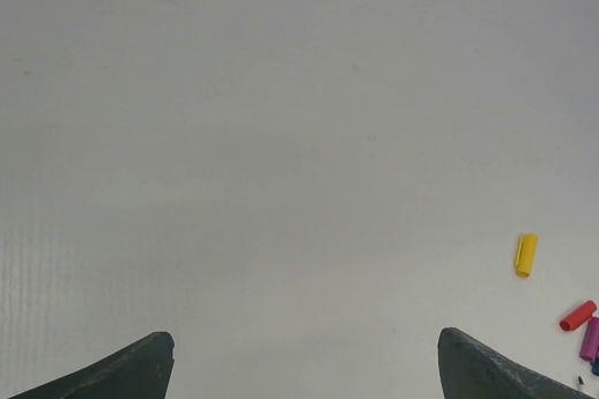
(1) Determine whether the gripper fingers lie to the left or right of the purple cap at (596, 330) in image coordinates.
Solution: left
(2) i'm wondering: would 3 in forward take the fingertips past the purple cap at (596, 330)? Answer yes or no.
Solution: no
